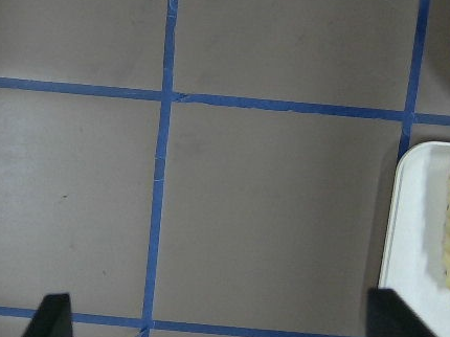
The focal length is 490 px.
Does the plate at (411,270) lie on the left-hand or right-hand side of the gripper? Right for the plate at (411,270).
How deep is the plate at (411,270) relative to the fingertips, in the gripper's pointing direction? 32.5cm or so.
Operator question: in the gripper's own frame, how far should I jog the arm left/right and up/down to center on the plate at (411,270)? Shift 22.1cm right and 12.1cm down.
